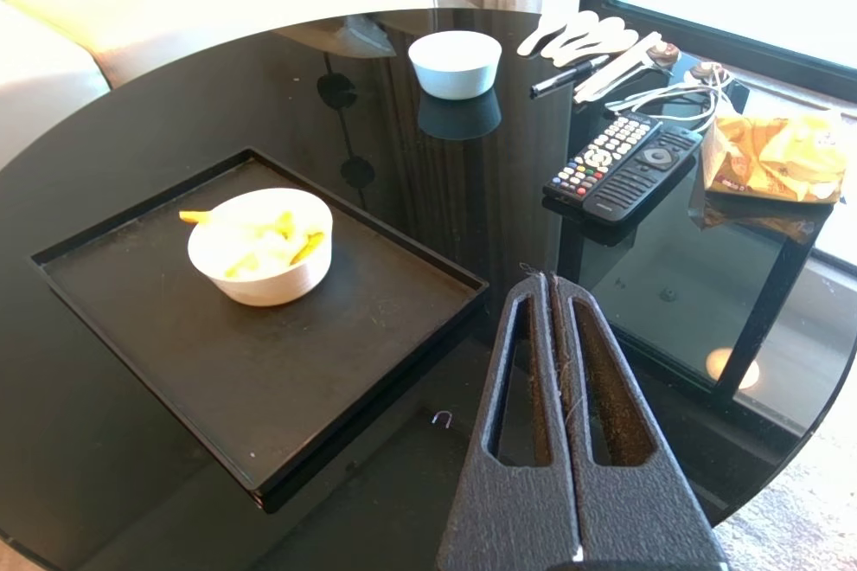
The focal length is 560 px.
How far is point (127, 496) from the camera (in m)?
0.375
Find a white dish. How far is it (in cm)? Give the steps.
Position in the image: (455, 54)
Opposite edges: (412, 65), (497, 65)
Span in pixels = 497 - 412 = 85 px
Physical span ≈ 10.9 cm
Distance from the camera = focal length * physical span / span in pixels = 560 * 10.9 / 85 = 71.8 cm
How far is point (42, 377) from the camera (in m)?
0.438
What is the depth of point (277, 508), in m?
0.369
